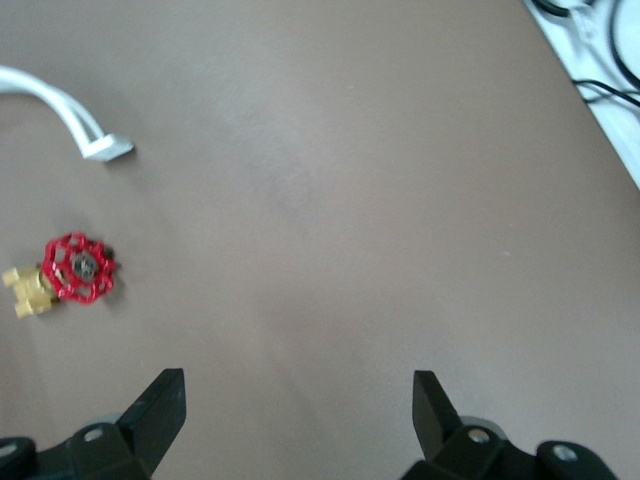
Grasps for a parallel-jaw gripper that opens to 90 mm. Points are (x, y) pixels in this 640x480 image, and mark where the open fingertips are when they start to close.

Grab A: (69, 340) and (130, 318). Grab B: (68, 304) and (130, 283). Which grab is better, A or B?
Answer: B

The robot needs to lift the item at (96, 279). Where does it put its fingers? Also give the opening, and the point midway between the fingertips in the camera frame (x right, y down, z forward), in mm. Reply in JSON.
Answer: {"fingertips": [[63, 213], [109, 323]], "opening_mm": 87, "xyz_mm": [-174, 18, 283]}

